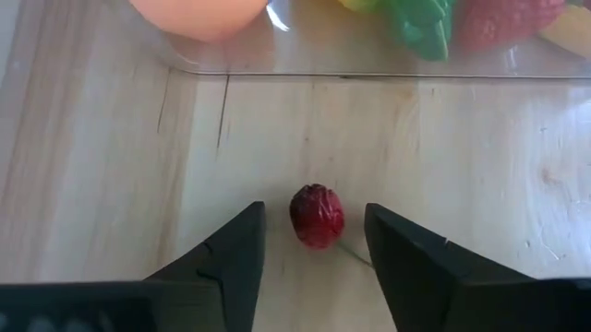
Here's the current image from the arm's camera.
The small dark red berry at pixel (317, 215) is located 0.016m from the end effector's fingertips.
